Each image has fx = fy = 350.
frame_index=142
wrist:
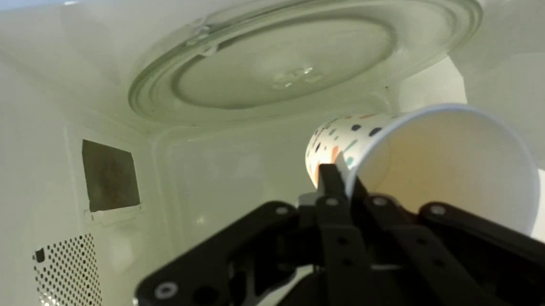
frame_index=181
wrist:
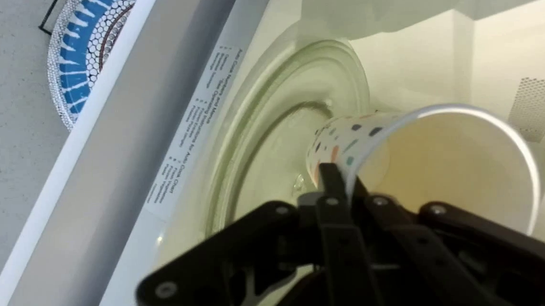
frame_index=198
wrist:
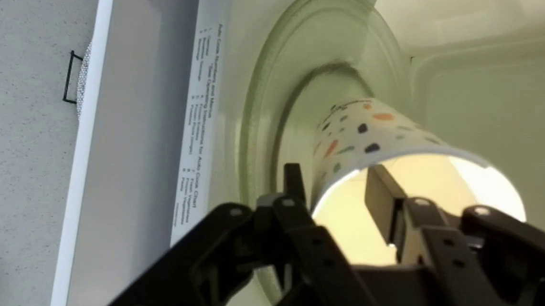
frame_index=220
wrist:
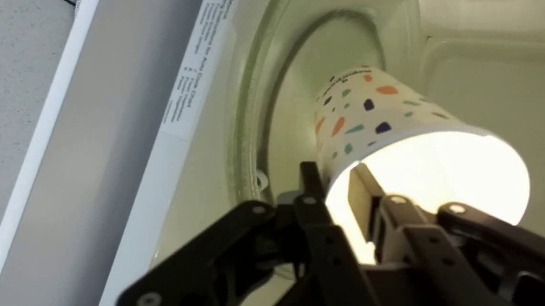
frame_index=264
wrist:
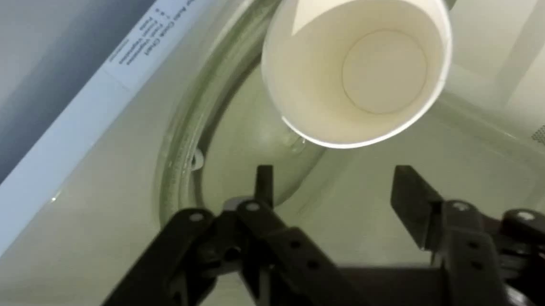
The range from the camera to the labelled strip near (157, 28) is sixteen centimetres.
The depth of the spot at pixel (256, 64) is twenty centimetres.
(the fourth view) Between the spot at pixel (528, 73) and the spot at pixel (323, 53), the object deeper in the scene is the spot at pixel (528, 73).
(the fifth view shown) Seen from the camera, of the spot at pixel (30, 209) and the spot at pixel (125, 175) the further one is the spot at pixel (125, 175).
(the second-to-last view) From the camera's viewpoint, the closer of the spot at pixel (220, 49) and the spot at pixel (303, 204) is the spot at pixel (303, 204).
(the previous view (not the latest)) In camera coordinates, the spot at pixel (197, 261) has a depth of nine centimetres.
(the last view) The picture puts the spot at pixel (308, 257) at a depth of nine centimetres.
